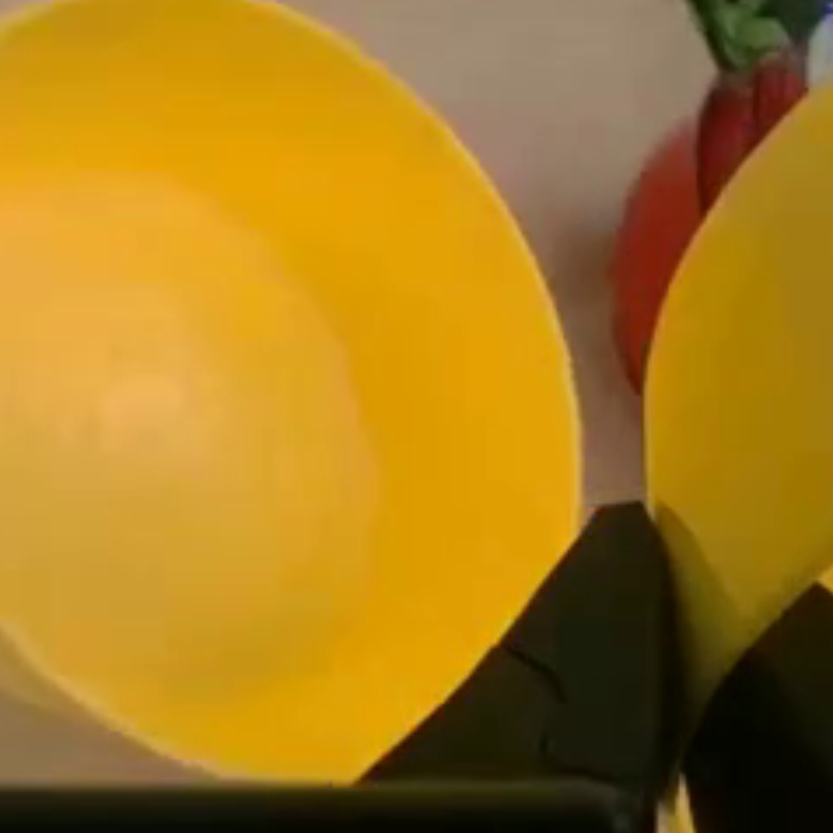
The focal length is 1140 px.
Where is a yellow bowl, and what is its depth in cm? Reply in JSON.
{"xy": [218, 421], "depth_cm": 20.0}
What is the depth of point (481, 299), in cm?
21.7
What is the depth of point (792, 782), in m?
0.066
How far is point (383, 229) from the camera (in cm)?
21.5
